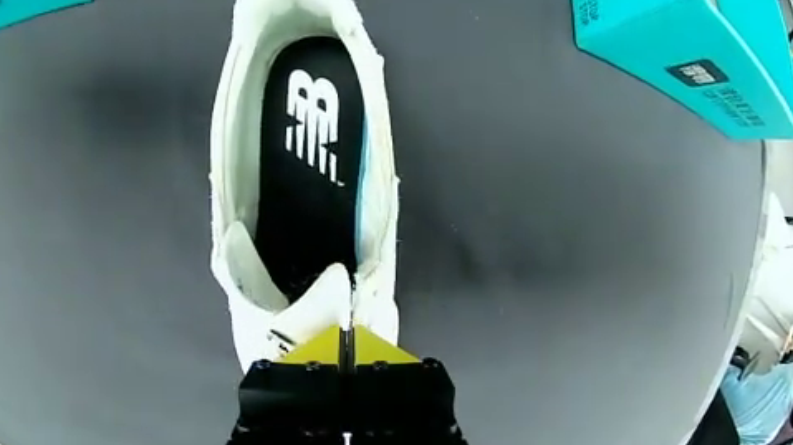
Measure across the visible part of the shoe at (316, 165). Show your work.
Real size ≈ 8.2 cm
Edges: (210, 168), (392, 164)
Size in the image = sqrt((392 - 210)^2 + (168 - 164)^2) = 182 px
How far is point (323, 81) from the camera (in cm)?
17.8
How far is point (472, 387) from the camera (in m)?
0.254
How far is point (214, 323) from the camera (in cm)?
23.4
